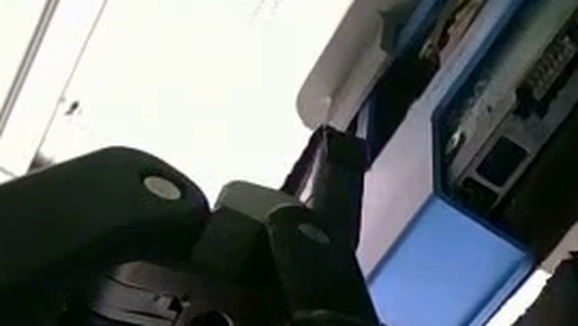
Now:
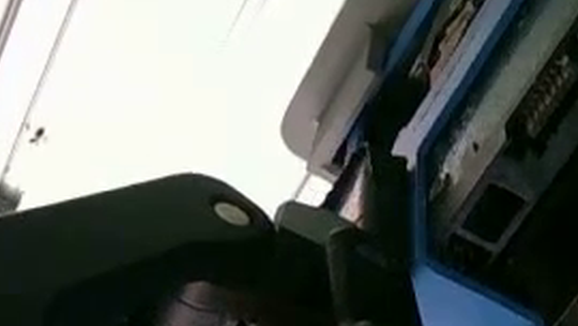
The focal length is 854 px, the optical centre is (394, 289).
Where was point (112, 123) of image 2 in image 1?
[141, 99]
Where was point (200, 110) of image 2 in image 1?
[222, 89]
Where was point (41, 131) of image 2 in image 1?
[76, 105]
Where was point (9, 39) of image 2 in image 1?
[52, 20]
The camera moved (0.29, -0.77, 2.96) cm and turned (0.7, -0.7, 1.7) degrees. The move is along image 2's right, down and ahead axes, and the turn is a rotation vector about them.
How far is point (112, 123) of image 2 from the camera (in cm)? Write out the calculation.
In image 1: (141, 99)
Lens distortion: small
Without the rotation = (141, 99) rotated by (-0.7, 0.7, -1.7) degrees = (148, 118)
Disparity in x = 148 - 112 = 36 px
Pixels from centre = 148 - 394 = -246 px
Depth = (focal length * move right - pixels from centre * move ahead) / disparity = (854 * 0.29 - (-246) * 2.96) / 36 = (247.66 - (-728.16)) / 36 = 975.82 / 36 = 27.1 cm
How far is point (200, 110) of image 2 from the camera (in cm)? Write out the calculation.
In image 1: (222, 89)
Lens distortion: small
Without the rotation = (222, 89) rotated by (-0.7, 0.7, -1.7) degrees = (228, 105)
Disparity in x = 228 - 200 = 28 px
Pixels from centre = 228 - 394 = -166 px
Depth = (focal length * move right - pixels from centre * move ahead) / disparity = (854 * 0.29 - (-166) * 2.96) / 28 = (247.66 - (-491.36)) / 28 = 739.02 / 28 = 26.4 cm
